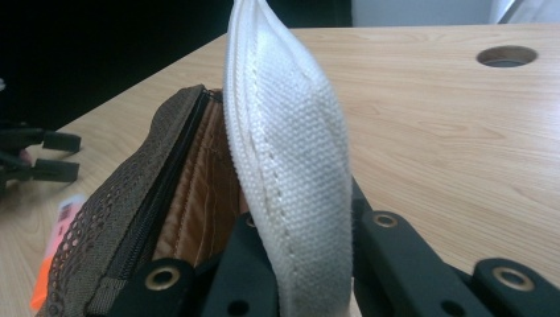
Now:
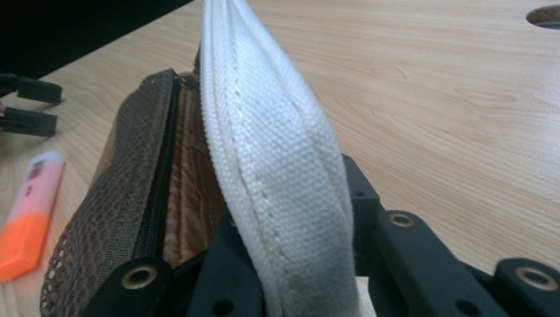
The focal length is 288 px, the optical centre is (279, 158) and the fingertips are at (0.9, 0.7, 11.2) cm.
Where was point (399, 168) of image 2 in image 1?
[374, 192]
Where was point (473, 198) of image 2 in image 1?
[433, 213]
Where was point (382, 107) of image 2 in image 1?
[359, 141]
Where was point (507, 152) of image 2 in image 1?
[460, 173]
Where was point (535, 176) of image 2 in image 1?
[481, 192]
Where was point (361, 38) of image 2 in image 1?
[341, 81]
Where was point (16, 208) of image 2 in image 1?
[50, 246]
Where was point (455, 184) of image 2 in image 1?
[418, 202]
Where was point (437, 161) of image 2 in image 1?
[405, 184]
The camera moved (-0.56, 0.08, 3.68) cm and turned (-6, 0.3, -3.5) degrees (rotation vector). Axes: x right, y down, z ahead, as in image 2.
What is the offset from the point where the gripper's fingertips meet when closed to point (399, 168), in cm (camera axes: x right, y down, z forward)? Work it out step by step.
In image 1: (374, 192)
Lens distortion: small
With the camera's turn undone = (374, 192) rotated by (6, -0.3, 3.5) degrees = (370, 167)
Parallax in x = 370 − 399 = -29 px
Pixels from centre = 370 − 279 = 91 px
Depth = (focal length × move right − pixels from centre × move ahead) / parallax = (288 × (-0.56) − 91 × 3.68) / (-29) = (-161.28 − 334.88) / (-29) = -496.16 / (-29) = 17.1 cm
Right of the camera = (x − centre x) × depth / focal length = (399 − 279) × 17.1 / 288 = 7.1 cm
Down from the camera = (y − centre y) × depth / focal length = (168 − 158) × 17.1 / 288 = 0.6 cm
From the fingertips = (right, down, depth) − fingertips = (7.1, 0.6, 17.1) − (0.9, 0.7, 11.2) = (6.2, -0.1, 5.9) cm
Between the fingers? no
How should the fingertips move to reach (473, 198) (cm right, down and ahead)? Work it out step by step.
In image 1: (433, 213)
Lens distortion: small
With the camera's turn undone = (433, 213) rotated by (6, -0.3, 3.5) degrees = (426, 191)
Parallax in x = 426 − 473 = -47 px
Pixels from centre = 426 − 279 = 147 px
Depth = (focal length × move right − pixels from centre × move ahead) / parallax = (288 × (-0.56) − 147 × 3.68) / (-47) = (-161.28 − 540.96) / (-47) = -702.24 / (-47) = 14.9 cm
Right of the camera = (x − centre x) × depth / focal length = (473 − 279) × 14.9 / 288 = 10.0 cm
Down from the camera = (y − centre y) × depth / focal length = (198 − 158) × 14.9 / 288 = 2.1 cm
From the fingertips = (right, down, depth) − fingertips = (10.0, 2.1, 14.9) − (0.9, 0.7, 11.2) = (9.1, 1.4, 3.7) cm
Between the fingers? no
